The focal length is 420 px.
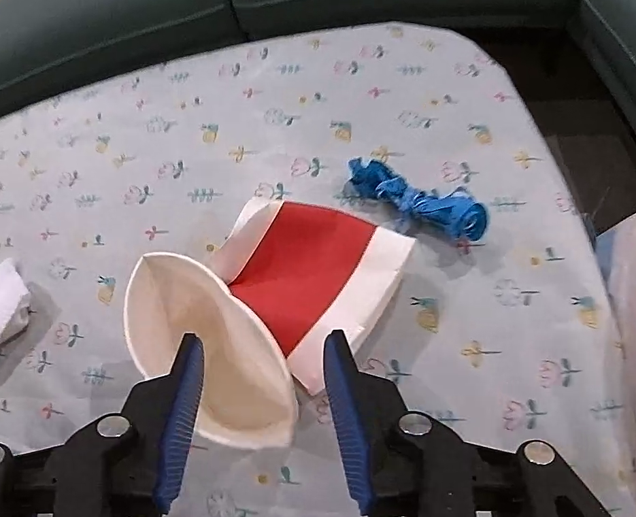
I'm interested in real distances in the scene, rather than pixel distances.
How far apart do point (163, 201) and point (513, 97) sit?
272 mm

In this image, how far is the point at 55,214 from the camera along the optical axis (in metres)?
0.281

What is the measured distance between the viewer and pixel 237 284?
8.19 inches

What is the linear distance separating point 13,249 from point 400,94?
12.79 inches

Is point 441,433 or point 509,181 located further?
point 509,181

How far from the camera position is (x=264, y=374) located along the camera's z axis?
139 mm

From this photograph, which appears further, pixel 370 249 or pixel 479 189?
pixel 479 189

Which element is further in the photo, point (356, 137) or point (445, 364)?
point (356, 137)

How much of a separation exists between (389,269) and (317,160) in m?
0.107

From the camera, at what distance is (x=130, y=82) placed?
1.117ft

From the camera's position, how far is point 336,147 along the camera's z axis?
277 mm

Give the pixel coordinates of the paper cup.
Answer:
(209, 343)

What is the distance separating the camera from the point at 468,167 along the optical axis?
0.850 feet

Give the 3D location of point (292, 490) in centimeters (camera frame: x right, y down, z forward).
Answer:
(-0.9, 11.5, 18.7)

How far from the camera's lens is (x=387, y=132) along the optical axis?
278mm

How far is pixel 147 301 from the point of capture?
15.3 centimetres

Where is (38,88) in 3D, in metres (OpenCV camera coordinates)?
(-0.545, -0.339, 0.652)

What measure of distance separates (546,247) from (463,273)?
58mm
